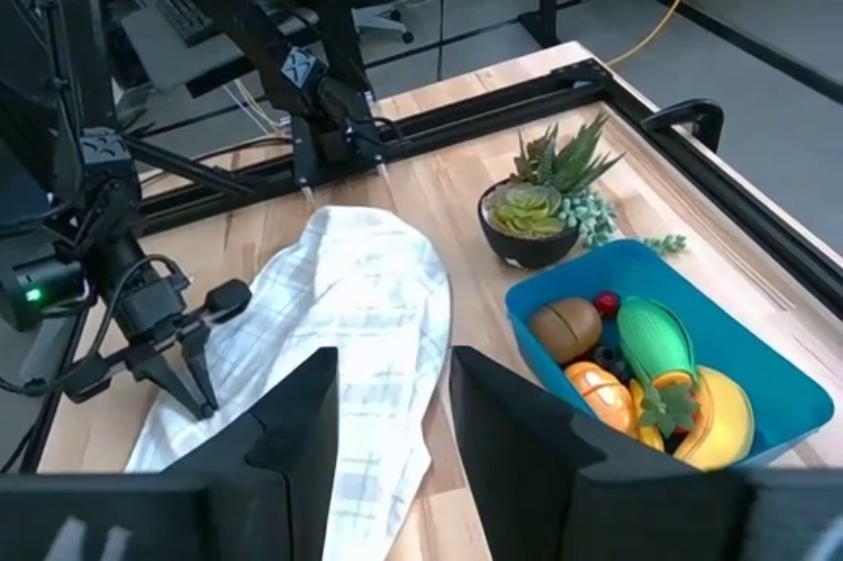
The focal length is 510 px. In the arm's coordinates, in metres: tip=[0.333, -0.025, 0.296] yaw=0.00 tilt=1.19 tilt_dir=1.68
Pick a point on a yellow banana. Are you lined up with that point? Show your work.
Yellow banana: at (715, 421)
Spot straight below the gripper: below the image
Offset right in the image: about 0.172 m
Offset up in the image: about 0.120 m
Image right, in the arm's axes = (cos(yaw), sin(yaw)) = (cos(0.00), sin(0.00)) = (1.000, 0.000)
Image up, in the arm's axes = (-sin(yaw), cos(yaw)) = (0.000, 1.000)
Move = offset right * image right + offset up * image up = 0.172 * (1.000, 0.000) + 0.120 * (0.000, 1.000) = (0.172, 0.120) m
Goal = tip + move = (0.333, -0.025) + (0.172, 0.120) = (0.505, 0.095) m
Distance to move = sqrt(0.172^2 + 0.120^2) = 0.210 m
Lined up (within 0.02 m)? 0.210 >= 0.02, so no
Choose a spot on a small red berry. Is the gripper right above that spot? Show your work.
Small red berry: at (606, 303)
Spot straight below the gripper: below the image
Offset right in the image: about 0.143 m
Offset up in the image: about 0.245 m
Image right, in the arm's axes = (cos(yaw), sin(yaw)) = (cos(0.00), sin(0.00)) = (1.000, 0.000)
Image up, in the arm's axes = (-sin(yaw), cos(yaw)) = (0.000, 1.000)
Move = offset right * image right + offset up * image up = 0.143 * (1.000, 0.000) + 0.245 * (0.000, 1.000) = (0.143, 0.245) m
Goal = tip + move = (0.333, -0.025) + (0.143, 0.245) = (0.476, 0.220) m
Distance to move = sqrt(0.143^2 + 0.245^2) = 0.284 m
Lined up (within 0.02 m)? 0.284 >= 0.02, so no
